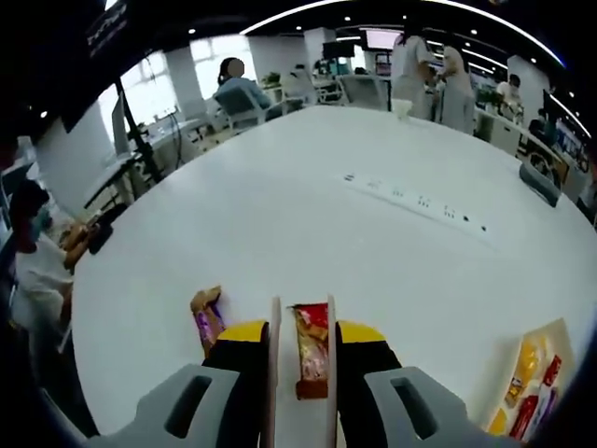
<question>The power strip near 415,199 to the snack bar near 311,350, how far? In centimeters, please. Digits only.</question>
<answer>24.2</answer>
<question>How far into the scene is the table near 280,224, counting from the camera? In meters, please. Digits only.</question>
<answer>0.251</answer>
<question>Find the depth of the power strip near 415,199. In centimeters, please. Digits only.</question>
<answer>25.2</answer>
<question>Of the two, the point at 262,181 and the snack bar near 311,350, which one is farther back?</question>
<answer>point at 262,181</answer>
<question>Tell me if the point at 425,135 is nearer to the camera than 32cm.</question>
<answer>Nope.</answer>
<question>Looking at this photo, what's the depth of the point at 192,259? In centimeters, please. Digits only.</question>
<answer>23.0</answer>
